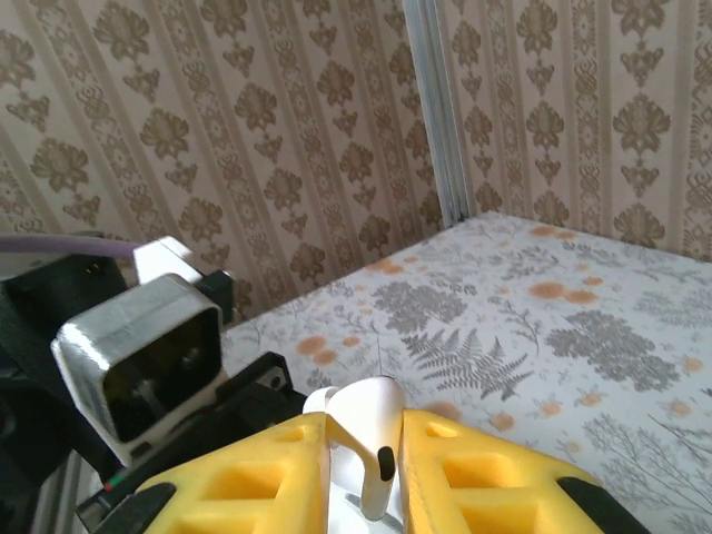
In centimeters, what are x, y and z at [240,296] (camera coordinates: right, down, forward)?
(-20.2, 5.1, 74.1)

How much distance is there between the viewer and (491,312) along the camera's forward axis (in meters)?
0.530

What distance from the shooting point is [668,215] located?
1.745ft

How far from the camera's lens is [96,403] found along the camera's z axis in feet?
0.411

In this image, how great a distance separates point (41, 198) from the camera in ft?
1.898

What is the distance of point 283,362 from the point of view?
21.0 cm

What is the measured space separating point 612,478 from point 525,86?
540mm

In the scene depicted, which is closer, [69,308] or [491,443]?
[491,443]

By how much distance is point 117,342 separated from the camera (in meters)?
0.122

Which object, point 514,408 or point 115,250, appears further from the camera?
point 514,408

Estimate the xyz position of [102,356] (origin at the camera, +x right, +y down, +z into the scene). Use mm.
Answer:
(-70, 25, 118)

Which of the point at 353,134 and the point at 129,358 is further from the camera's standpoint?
the point at 353,134

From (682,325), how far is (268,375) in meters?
0.424

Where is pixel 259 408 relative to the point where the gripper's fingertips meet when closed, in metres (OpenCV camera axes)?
(-0.041, 0.022, 0.081)

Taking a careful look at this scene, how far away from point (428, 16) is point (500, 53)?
0.161 meters

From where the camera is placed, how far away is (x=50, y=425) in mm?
221

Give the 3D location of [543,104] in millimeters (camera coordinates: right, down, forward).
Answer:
(267, -236, 625)

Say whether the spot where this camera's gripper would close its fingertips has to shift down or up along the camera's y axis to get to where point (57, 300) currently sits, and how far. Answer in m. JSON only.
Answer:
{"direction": "up", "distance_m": 0.020}

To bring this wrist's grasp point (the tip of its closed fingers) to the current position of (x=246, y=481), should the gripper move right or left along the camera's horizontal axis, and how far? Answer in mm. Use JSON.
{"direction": "left", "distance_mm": 20}

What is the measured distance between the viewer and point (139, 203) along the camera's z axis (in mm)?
634

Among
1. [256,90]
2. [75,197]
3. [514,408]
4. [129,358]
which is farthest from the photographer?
[256,90]

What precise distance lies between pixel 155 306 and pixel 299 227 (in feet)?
2.072

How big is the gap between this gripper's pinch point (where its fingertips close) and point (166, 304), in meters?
0.078

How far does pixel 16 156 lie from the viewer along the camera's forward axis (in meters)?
0.555

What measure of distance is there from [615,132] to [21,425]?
2.124ft

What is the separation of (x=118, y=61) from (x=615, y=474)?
71.6cm

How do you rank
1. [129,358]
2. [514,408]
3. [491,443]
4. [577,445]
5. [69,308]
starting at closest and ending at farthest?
[491,443] → [129,358] → [69,308] → [577,445] → [514,408]
